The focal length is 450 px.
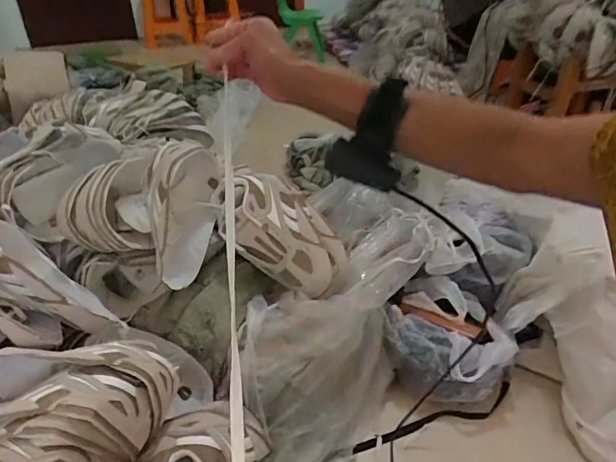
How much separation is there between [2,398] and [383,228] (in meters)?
0.742

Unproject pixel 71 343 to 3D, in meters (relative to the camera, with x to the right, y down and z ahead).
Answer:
(-0.380, 0.181, 0.694)

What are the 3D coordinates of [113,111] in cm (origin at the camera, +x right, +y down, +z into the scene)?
(-52.8, -32.5, 118.1)

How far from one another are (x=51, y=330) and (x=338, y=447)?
50.5 cm

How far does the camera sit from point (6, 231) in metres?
0.704

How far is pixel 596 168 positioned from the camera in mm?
311

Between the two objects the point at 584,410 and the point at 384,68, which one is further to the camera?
the point at 384,68

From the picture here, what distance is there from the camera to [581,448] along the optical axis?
2.494 feet

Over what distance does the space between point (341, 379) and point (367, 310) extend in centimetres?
12.8

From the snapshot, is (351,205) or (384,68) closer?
(351,205)

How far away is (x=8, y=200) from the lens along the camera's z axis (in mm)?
736

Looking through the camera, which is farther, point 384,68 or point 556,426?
point 384,68

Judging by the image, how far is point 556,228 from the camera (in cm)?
87.5

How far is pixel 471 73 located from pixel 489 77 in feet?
0.285

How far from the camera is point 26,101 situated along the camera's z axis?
1.304 m

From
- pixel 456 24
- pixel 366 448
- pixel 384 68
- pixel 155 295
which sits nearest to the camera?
pixel 366 448

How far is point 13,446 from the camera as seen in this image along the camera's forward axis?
49.2 cm

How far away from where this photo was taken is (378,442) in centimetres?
77.2

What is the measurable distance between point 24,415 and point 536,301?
822mm

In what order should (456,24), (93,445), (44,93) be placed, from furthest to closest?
(456,24)
(44,93)
(93,445)

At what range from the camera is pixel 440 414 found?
80.9 centimetres

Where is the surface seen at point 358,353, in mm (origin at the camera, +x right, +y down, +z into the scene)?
(88, 218, 807)

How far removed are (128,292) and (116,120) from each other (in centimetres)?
49.7
